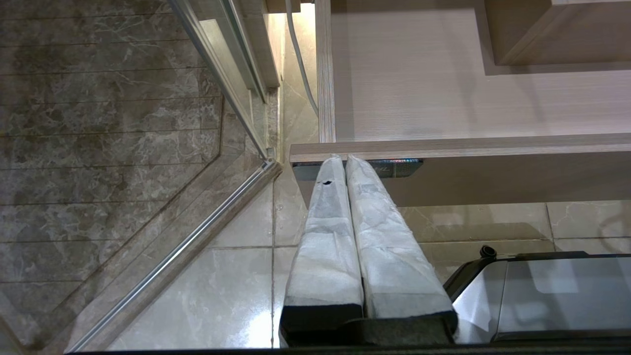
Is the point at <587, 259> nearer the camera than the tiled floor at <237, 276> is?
yep
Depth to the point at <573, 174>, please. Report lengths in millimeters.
265 millimeters
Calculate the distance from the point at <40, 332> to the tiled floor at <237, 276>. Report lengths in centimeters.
37.8 centimeters
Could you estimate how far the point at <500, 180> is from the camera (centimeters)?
27.1 centimeters
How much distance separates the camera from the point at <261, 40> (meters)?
0.536 meters
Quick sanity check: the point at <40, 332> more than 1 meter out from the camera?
nope
